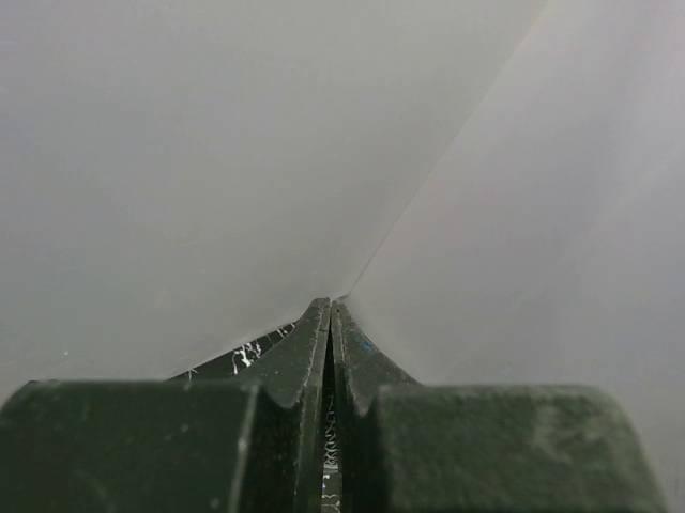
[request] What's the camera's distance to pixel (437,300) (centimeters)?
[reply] 74.0 centimeters.
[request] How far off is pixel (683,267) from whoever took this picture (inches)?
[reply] 20.3 inches.
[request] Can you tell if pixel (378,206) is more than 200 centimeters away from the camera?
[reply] No.
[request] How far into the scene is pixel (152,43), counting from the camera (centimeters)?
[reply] 26.5 centimeters.
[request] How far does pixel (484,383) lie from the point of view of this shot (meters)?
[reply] 0.706 meters.
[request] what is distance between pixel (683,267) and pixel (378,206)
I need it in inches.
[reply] 16.1 inches.
